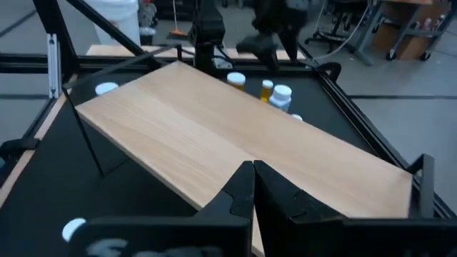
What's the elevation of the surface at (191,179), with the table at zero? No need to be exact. 146mm
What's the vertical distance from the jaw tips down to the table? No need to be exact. 269mm
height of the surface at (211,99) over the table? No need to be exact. 146mm
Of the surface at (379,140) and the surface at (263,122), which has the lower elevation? the surface at (379,140)
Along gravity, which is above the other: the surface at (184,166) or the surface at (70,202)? the surface at (184,166)
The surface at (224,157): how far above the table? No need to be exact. 146mm
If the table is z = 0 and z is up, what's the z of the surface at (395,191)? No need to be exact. 148mm
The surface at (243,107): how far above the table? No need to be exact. 146mm
